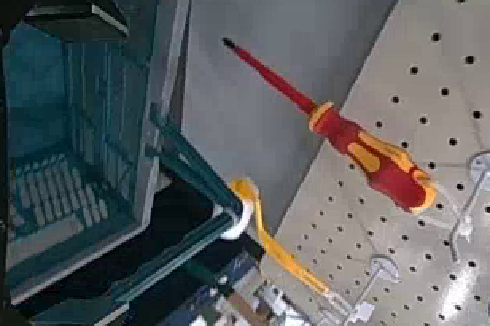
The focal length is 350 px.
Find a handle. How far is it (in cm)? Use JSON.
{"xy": [398, 178], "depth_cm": 22.0}
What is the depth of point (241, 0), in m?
0.382
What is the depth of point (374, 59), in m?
0.284
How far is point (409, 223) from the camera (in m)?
0.338
